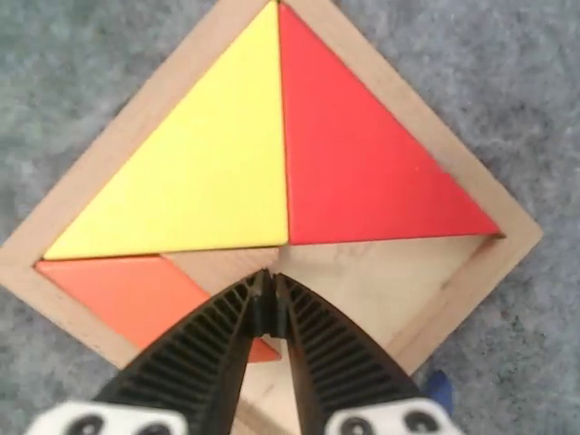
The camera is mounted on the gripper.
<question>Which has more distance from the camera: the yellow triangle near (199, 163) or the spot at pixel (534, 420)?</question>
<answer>the spot at pixel (534, 420)</answer>
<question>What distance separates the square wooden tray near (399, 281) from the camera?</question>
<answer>approx. 6 inches</answer>
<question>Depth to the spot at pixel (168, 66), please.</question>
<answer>approx. 4 inches</answer>
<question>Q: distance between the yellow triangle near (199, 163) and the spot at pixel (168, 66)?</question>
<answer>approx. 1 inch</answer>
